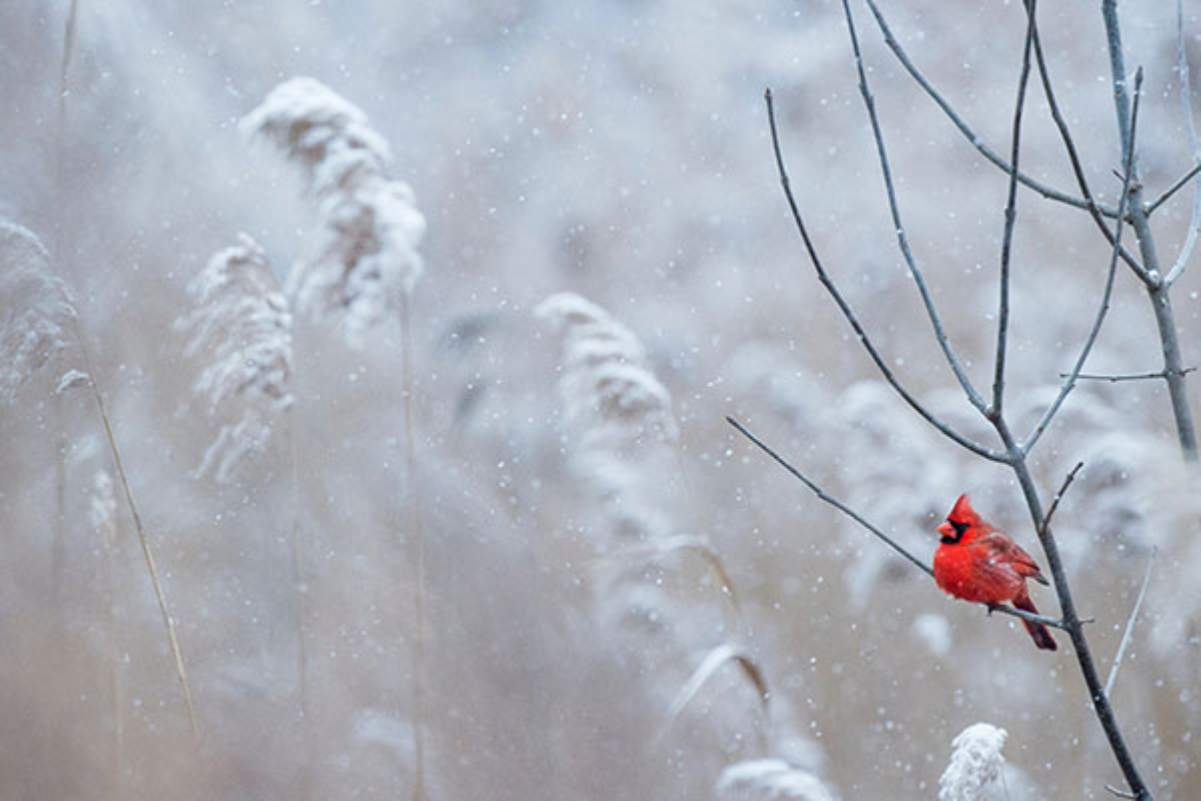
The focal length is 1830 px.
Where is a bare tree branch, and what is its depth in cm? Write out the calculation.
Pixel: (1109, 285)
Edges: (1025, 453), (1141, 73)
Apparent span = sqrt((1141 - 1025)**2 + (453 - 73)**2) = 397 px
Physical span ~ 40.9 cm
Distance from the camera = focal length * physical span / apparent span = 1830 * 40.9 / 397 = 188.5 cm
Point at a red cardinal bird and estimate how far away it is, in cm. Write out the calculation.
Pixel: (985, 567)
Edges: (945, 523), (1053, 649)
Apparent span = sqrt((1053 - 945)**2 + (649 - 523)**2) = 166 px
Physical span ~ 19.9 cm
Distance from the camera = focal length * physical span / apparent span = 1830 * 19.9 / 166 = 219.4 cm
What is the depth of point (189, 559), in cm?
305.8
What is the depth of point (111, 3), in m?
3.101
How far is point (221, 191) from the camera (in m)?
3.074
